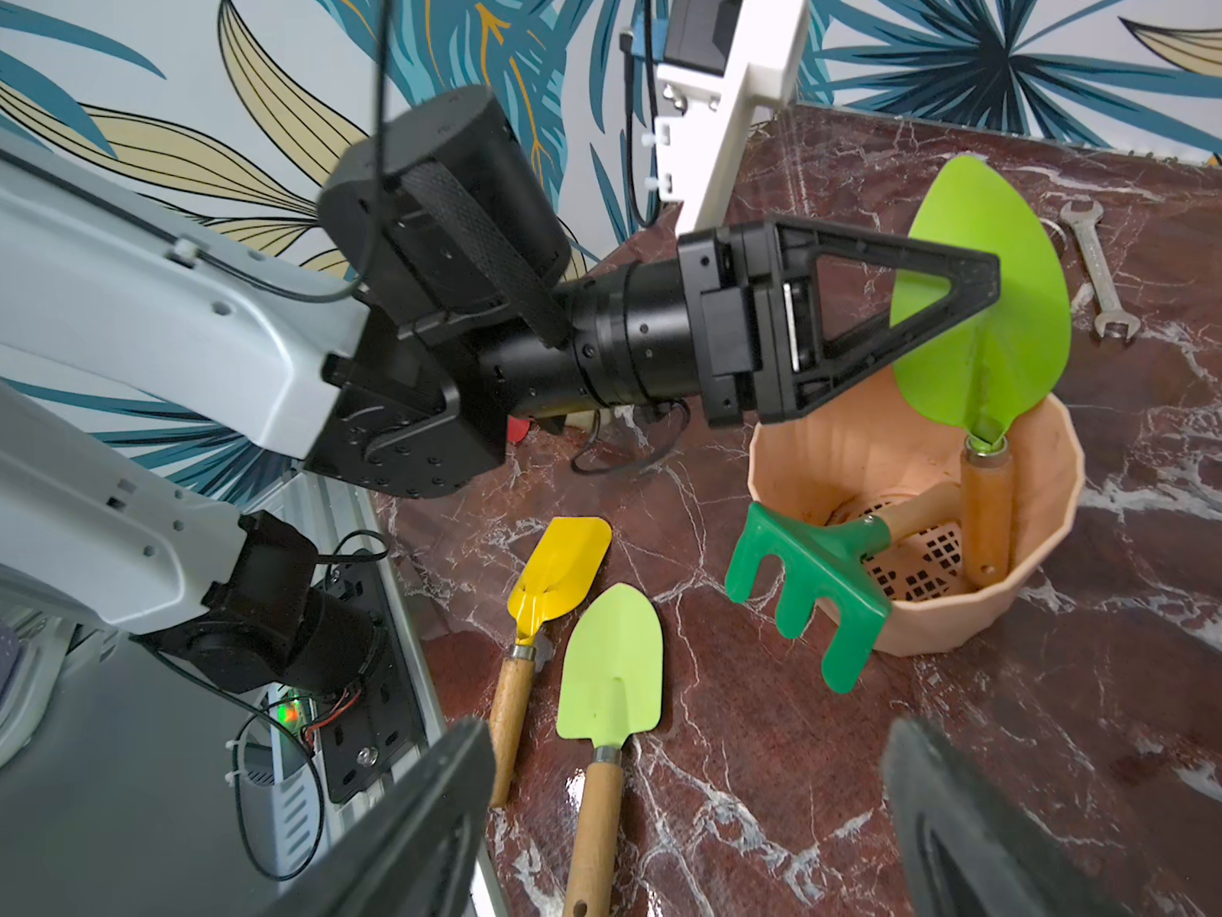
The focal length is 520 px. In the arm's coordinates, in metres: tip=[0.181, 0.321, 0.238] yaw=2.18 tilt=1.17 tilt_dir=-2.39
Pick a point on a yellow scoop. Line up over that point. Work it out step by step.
Yellow scoop: pixel (554, 584)
Going straight down, the gripper lands at: (826, 845)
Gap right in the image ≈ -0.169 m
Gap up in the image ≈ 0.145 m
Image right, in the arm's axes = (cos(yaw), sin(yaw)) = (cos(2.18), sin(2.18)) = (-0.572, 0.820)
Image up, in the arm's axes = (-sin(yaw), cos(yaw)) = (-0.820, -0.572)
Move = gap right * image right + gap up * image up = -0.169 * (-0.572, 0.820) + 0.145 * (-0.820, -0.572) = (-0.022, -0.222) m
Target = tip + move = (0.181, 0.321) + (-0.022, -0.222) = (0.159, 0.099) m
Distance to move = sqrt((-0.022)^2 + (-0.222)^2) = 0.223 m
Already lined up (within 0.02 m)? 0.223 >= 0.02, so no
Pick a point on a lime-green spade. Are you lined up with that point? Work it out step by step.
Lime-green spade: pixel (615, 647)
Going straight down, the gripper lands at: (826, 845)
Gap right in the image ≈ -0.125 m
Gap up in the image ≈ 0.104 m
Image right, in the arm's axes = (cos(yaw), sin(yaw)) = (cos(2.18), sin(2.18)) = (-0.572, 0.820)
Image up, in the arm's axes = (-sin(yaw), cos(yaw)) = (-0.820, -0.572)
Move = gap right * image right + gap up * image up = -0.125 * (-0.572, 0.820) + 0.104 * (-0.820, -0.572) = (-0.014, -0.162) m
Target = tip + move = (0.181, 0.321) + (-0.014, -0.162) = (0.167, 0.159) m
Distance to move = sqrt((-0.014)^2 + (-0.162)^2) = 0.163 m
Lined up (within 0.02 m)? 0.163 >= 0.02, so no
